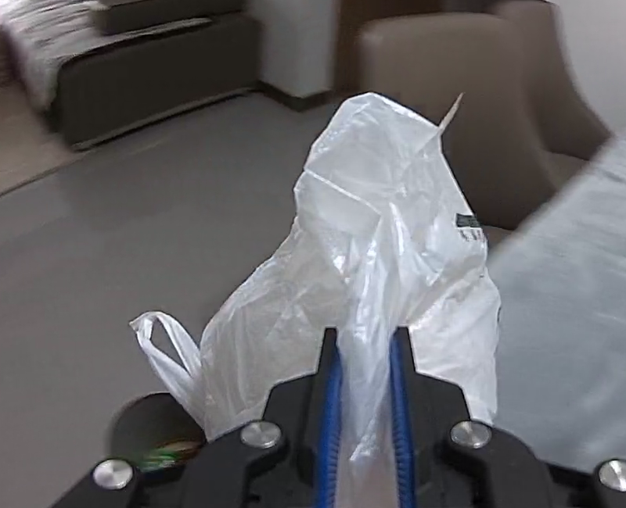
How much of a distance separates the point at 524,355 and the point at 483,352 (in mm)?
278

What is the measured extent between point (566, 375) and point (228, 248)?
49.90 inches

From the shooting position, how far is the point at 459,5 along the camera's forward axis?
2.64 m

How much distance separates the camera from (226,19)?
6.747ft

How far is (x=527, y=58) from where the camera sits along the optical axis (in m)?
0.96

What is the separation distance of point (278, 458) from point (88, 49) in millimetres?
2071

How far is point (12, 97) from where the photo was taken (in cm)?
231.8

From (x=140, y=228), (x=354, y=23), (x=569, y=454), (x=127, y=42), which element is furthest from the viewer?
(x=354, y=23)

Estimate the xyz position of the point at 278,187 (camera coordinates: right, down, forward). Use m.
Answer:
(-0.128, -0.247, 1.773)

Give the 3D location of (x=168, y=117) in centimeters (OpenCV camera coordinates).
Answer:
(-69.2, -63.1, 213.9)

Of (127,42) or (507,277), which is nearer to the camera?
(507,277)

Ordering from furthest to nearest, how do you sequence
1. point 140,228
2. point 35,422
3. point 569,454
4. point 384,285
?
point 140,228 > point 35,422 > point 569,454 > point 384,285

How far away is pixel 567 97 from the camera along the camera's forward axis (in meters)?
1.12

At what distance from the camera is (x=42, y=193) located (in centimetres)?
168.4

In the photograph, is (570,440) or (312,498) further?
(570,440)

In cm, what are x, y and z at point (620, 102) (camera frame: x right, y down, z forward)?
(85.6, -42.1, 110.4)

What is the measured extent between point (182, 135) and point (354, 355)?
2.07m

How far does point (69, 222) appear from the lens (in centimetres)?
156.9

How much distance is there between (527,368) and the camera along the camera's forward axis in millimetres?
355

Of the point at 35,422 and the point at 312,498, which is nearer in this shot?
the point at 312,498

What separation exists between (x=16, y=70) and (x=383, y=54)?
2749mm

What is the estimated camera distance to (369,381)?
0.11 meters

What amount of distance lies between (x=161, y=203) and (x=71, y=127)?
0.59 metres
